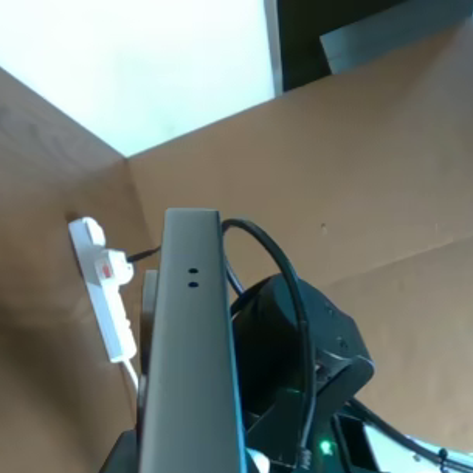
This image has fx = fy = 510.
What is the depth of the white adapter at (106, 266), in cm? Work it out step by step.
Physical size ≈ 20.7 cm
Endpoints: (91, 218), (134, 356)
Size in pixels = sqrt((134 - 91)^2 + (356 - 218)^2) = 145 px
Depth = focal length * physical size / size in pixels = 510 * 20.7 / 145 = 72.8 cm
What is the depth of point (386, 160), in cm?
98.9
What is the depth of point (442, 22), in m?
0.968
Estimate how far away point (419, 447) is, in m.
0.332
